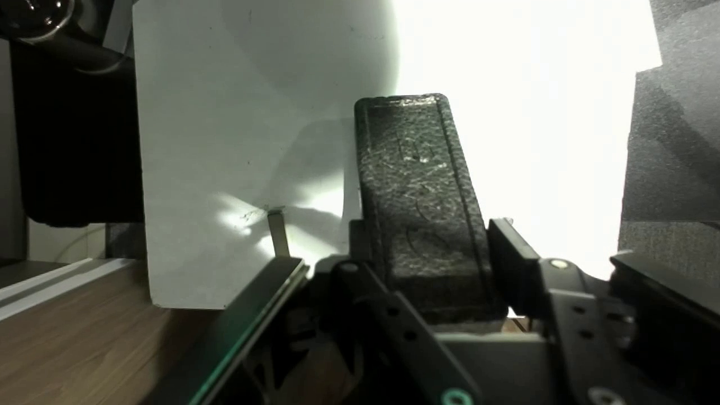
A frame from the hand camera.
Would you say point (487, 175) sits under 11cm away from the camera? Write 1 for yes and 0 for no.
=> 0
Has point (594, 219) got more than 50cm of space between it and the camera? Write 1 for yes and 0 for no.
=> 0
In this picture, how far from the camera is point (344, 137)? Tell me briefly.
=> About 26.1cm.
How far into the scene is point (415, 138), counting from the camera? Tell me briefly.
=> Estimated at 18.1cm.
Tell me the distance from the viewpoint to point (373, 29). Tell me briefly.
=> Estimated at 25.2cm.
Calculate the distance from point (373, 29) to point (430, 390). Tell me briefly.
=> About 22.8cm, straight-line.
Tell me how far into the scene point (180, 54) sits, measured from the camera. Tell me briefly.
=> Approximately 26.3cm.
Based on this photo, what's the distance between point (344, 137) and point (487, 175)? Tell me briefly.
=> Just about 9.2cm.
